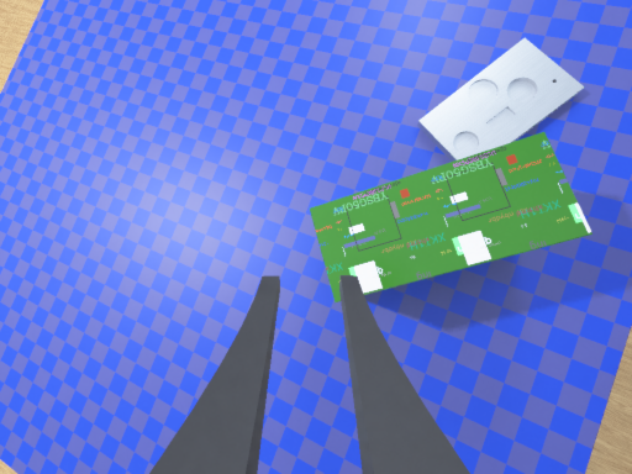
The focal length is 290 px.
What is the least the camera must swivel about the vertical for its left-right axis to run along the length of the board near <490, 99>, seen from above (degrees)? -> 36
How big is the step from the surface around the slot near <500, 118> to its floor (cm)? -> 0.3
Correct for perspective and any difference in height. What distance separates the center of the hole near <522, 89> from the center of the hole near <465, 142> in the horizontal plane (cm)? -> 9.5
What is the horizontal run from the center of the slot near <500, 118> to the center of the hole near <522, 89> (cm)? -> 4.5
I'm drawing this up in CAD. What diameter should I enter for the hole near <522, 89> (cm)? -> 3.5
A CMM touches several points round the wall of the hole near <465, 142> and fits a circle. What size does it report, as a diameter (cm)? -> 3.1
